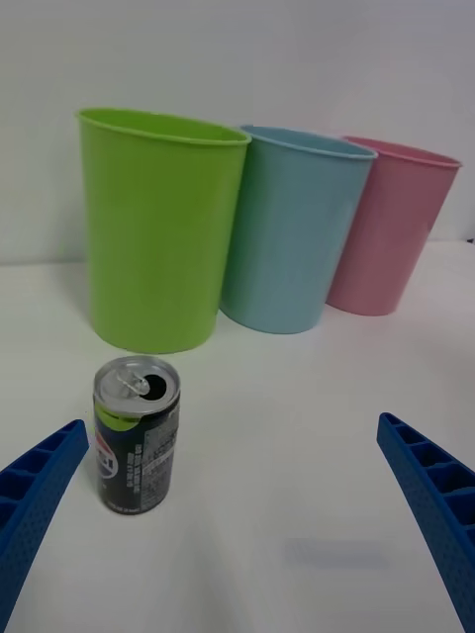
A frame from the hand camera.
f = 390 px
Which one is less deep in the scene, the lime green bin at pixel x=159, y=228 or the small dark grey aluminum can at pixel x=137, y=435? The small dark grey aluminum can.
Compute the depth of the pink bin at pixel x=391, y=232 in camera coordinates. 506 mm.
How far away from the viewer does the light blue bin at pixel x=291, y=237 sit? 421 mm.
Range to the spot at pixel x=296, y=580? 246 mm.
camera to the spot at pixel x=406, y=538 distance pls 280 mm.
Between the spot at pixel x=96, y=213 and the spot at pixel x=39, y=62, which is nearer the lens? The spot at pixel x=96, y=213.
